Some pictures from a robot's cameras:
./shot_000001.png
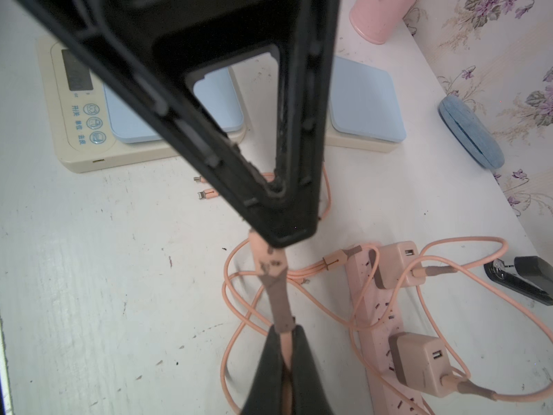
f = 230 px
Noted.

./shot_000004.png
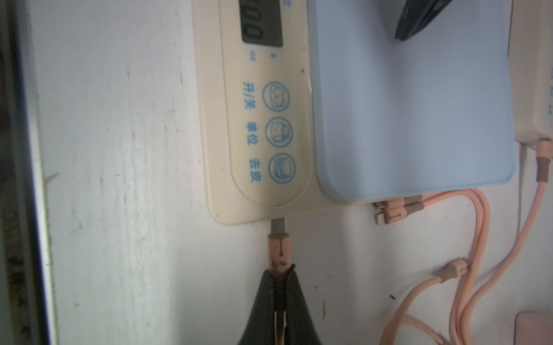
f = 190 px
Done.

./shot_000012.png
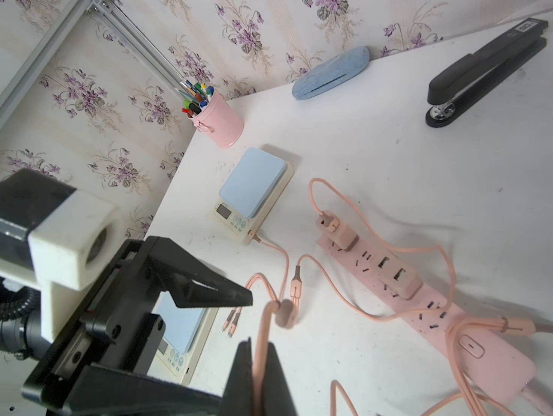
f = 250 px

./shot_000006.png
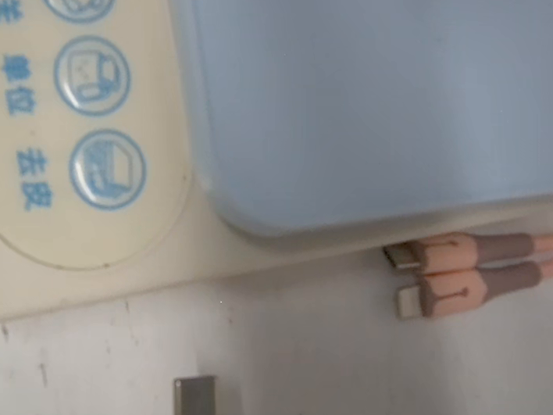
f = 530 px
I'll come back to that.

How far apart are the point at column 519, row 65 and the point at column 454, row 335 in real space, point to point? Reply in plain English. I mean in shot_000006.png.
2 in
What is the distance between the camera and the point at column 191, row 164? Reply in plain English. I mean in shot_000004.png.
Estimated at 4 in.
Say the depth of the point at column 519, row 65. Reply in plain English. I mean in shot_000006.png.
It's 4 in away.
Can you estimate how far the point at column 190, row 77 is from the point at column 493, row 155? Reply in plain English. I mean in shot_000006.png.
2 in or so.
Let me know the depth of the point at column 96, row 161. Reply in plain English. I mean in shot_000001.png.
About 9 in from the camera.
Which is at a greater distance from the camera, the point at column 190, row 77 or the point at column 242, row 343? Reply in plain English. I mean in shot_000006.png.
The point at column 242, row 343, it's more distant.
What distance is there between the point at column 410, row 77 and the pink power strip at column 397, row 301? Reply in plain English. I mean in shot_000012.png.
14 in
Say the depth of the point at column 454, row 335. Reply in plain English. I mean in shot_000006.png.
Looks like 5 in.
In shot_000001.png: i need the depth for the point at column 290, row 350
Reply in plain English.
The point at column 290, row 350 sits about 3 in away.
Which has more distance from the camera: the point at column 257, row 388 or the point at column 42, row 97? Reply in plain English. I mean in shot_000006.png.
The point at column 257, row 388 lies farther out.
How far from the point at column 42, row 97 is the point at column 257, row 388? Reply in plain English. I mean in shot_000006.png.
That's roughly 3 in.
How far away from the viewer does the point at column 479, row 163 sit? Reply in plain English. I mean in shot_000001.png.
17 in or so.
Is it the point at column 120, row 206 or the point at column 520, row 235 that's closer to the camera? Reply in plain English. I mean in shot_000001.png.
Going with the point at column 120, row 206.
